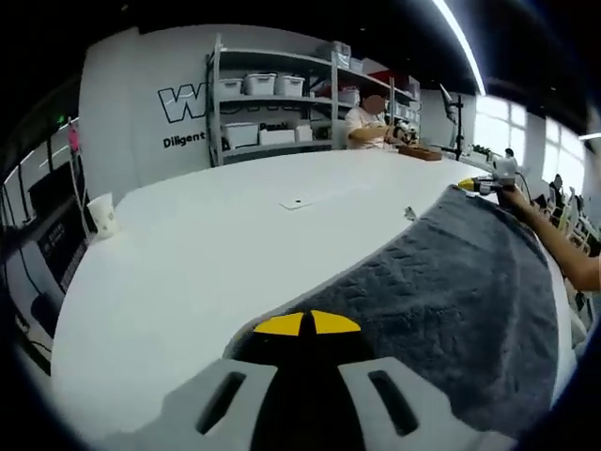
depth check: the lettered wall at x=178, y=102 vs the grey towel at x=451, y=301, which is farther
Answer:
That's the lettered wall.
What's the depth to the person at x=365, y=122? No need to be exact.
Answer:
Roughly 144 centimetres from the viewpoint.
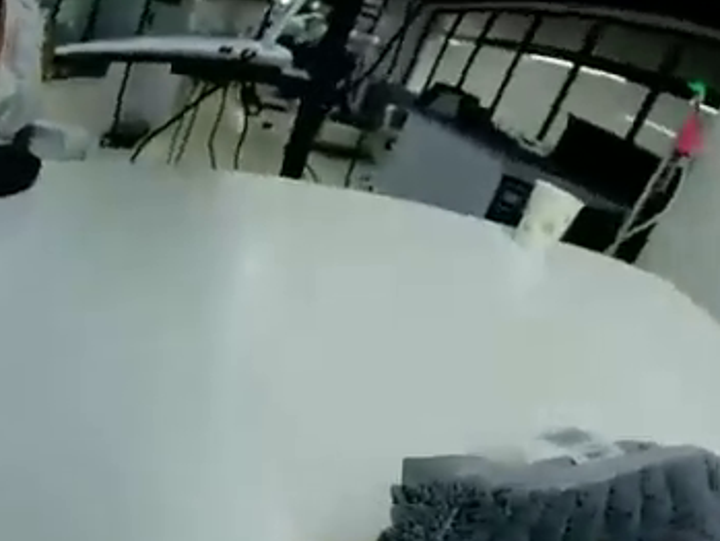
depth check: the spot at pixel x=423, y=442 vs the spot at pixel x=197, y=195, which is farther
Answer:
That's the spot at pixel x=197, y=195.
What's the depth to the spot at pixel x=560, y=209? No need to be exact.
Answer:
Roughly 51 centimetres from the viewpoint.
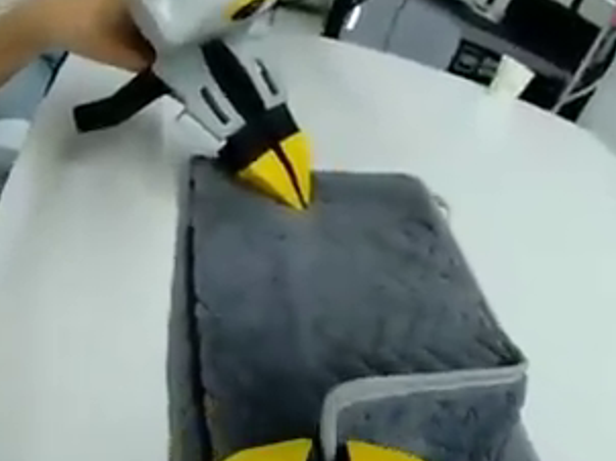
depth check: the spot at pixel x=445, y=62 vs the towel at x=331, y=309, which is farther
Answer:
That's the spot at pixel x=445, y=62.
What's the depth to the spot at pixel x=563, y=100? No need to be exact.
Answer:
Roughly 235 centimetres from the viewpoint.
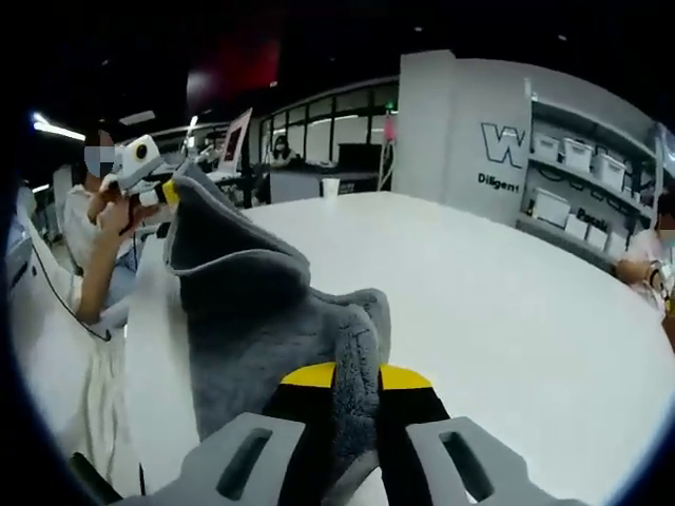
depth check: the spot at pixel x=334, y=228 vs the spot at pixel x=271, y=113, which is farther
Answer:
That's the spot at pixel x=271, y=113.
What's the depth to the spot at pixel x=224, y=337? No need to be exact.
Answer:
Roughly 19 centimetres from the viewpoint.
